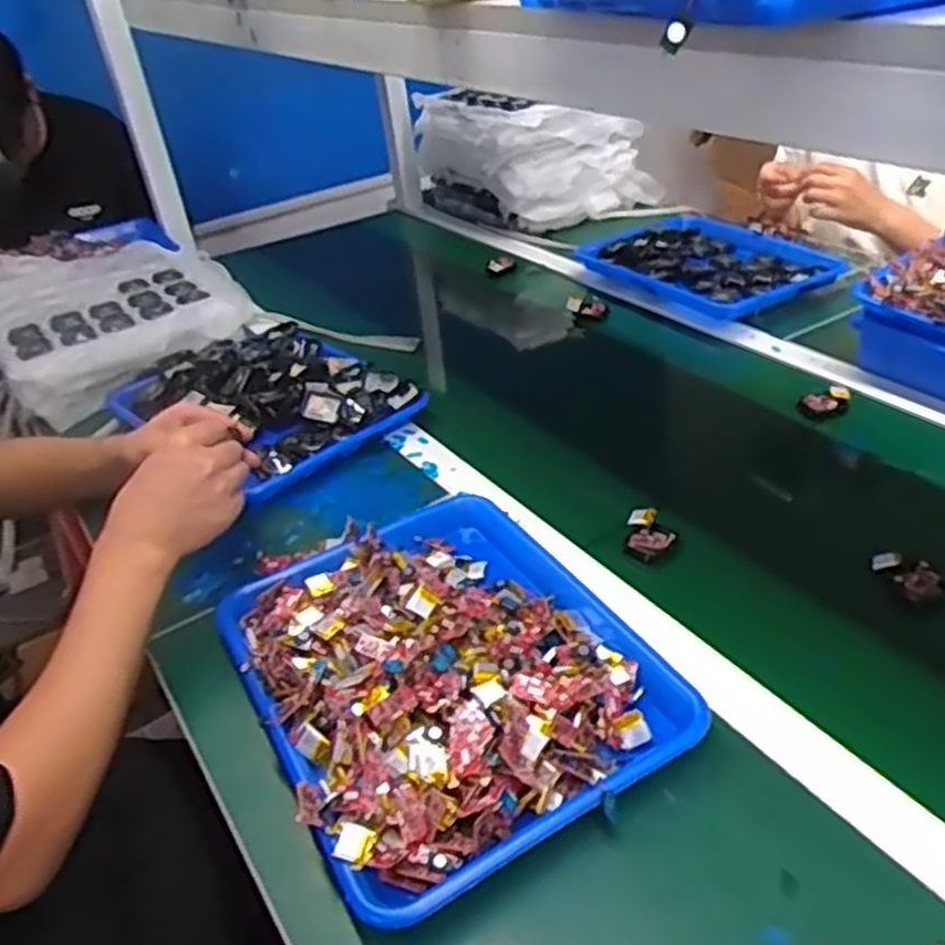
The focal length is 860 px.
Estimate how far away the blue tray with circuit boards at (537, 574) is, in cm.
61.9
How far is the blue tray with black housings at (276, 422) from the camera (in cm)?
103.3
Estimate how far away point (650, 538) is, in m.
0.74
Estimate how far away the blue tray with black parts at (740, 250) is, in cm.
123.6
